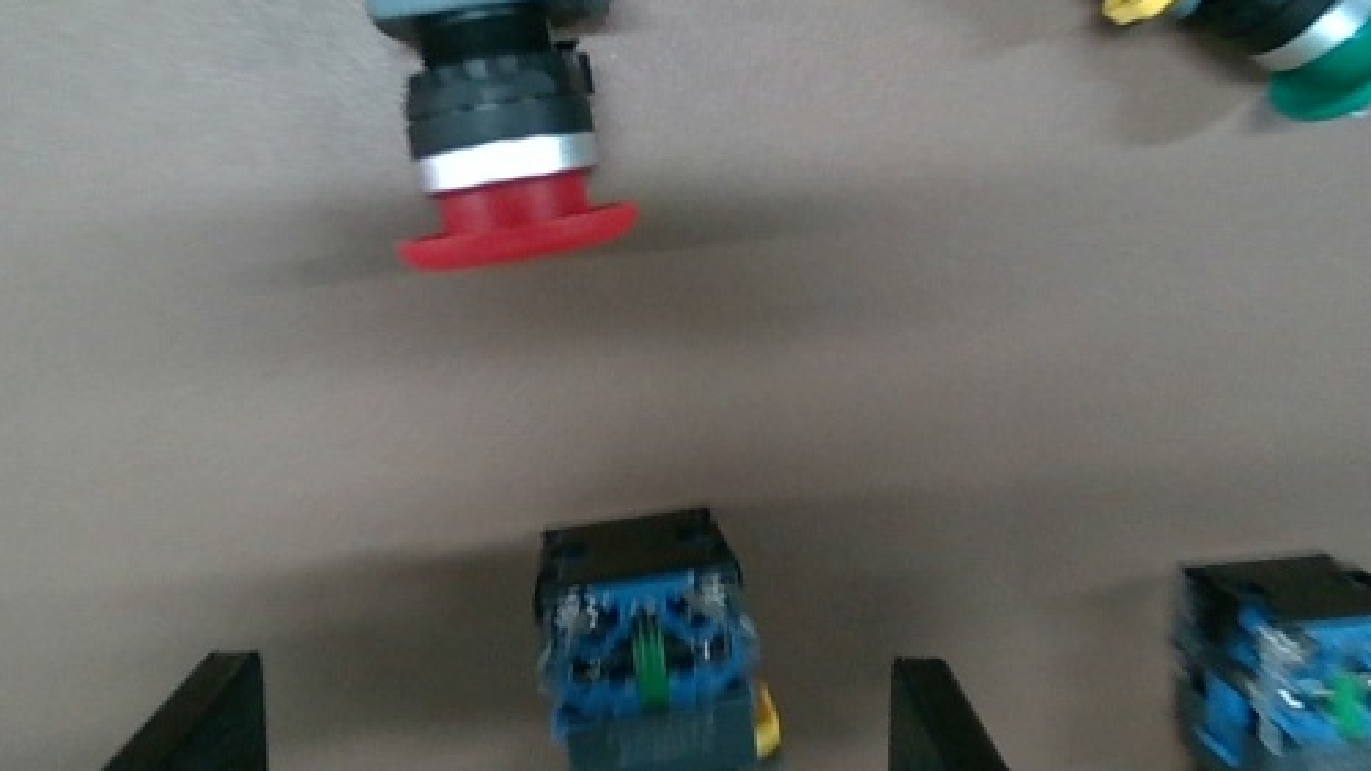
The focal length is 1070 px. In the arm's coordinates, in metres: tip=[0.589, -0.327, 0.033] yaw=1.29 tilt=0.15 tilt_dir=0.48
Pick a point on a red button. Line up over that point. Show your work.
Red button: pixel (645, 665)
Going straight down, the gripper lands at: (577, 643)
Error right in the picture ≈ 0.012 m
Error up in the picture ≈ -0.004 m
Picture right, in the arm's axes = (cos(yaw), sin(yaw)) = (cos(1.29), sin(1.29)) = (0.277, 0.961)
Picture up, in the arm's axes = (-sin(yaw), cos(yaw)) = (-0.961, 0.277)
Move = error right · picture right + error up · picture up = 0.012 · (0.277, 0.961) + (-0.004) · (-0.961, 0.277) = (0.007, 0.010) m
Target = tip + move = (0.589, -0.327) + (0.007, 0.010) = (0.596, -0.317) m
Distance to move = √(0.007² + 0.010²) = 0.012 m
Lined up to begin with (within 0.02 m)? 0.012 < 0.02, so yes
